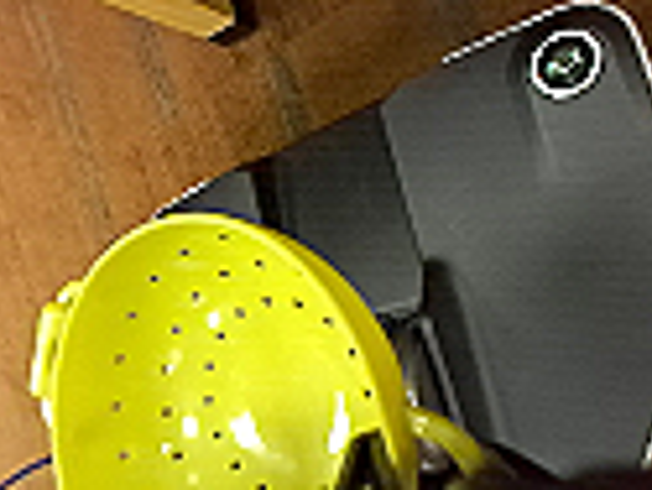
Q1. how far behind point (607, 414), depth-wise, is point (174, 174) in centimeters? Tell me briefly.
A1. The difference in camera distance, point (174, 174) minus point (607, 414), is 66.9 cm.

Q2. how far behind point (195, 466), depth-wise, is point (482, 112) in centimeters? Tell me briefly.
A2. The difference in camera distance, point (482, 112) minus point (195, 466), is 25.3 cm.

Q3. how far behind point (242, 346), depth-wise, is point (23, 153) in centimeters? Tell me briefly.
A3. The difference in camera distance, point (23, 153) minus point (242, 346), is 118.6 cm.

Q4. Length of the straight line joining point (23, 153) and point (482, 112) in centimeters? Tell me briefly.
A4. A string stretched from point (23, 153) to point (482, 112) would measure 135.7 cm.

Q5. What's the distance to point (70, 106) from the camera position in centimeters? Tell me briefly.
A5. The estimated depth of point (70, 106) from the camera is 120.7 cm.

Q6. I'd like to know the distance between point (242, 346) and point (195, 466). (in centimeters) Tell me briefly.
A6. The distance of point (242, 346) from point (195, 466) is about 4.4 cm.

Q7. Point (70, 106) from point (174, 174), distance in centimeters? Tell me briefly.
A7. Taking depth into account, point (70, 106) and point (174, 174) are 39.9 cm apart.

